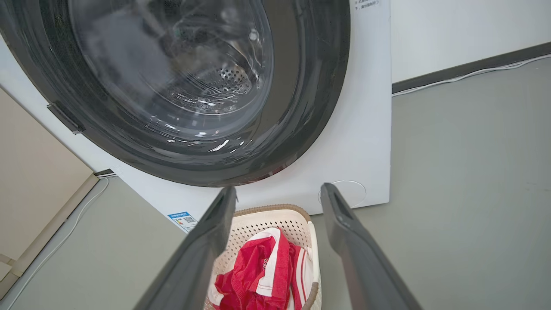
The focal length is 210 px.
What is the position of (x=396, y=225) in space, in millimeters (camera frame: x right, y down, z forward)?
(287, 169, 489)

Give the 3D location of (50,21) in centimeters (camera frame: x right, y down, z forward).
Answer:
(-32.7, -19.3, 27.7)

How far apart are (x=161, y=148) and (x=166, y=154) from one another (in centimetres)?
1.5

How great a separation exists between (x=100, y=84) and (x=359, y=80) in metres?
0.43

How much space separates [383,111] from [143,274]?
0.76 meters

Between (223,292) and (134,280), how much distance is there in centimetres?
35.6

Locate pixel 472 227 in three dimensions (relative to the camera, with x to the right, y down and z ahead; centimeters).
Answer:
(43.0, 16.0, 43.4)

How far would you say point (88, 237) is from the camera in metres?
0.84

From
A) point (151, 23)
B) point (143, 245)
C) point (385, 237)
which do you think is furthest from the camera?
point (143, 245)

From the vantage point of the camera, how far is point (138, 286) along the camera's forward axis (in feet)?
1.91

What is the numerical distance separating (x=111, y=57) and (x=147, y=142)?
0.16 metres

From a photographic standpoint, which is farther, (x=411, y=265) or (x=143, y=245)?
(x=143, y=245)

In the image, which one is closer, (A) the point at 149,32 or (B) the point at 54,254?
(A) the point at 149,32

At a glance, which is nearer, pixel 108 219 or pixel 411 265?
pixel 411 265

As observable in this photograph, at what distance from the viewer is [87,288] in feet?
2.10

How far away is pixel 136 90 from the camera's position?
15.17 inches

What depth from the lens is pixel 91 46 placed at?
1.069 ft

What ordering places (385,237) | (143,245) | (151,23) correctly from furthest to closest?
(143,245) → (385,237) → (151,23)

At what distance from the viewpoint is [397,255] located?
44.2 cm

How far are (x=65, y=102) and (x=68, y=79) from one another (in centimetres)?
4.1

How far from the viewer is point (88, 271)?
696mm

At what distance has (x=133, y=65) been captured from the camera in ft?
1.19

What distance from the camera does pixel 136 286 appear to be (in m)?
0.58
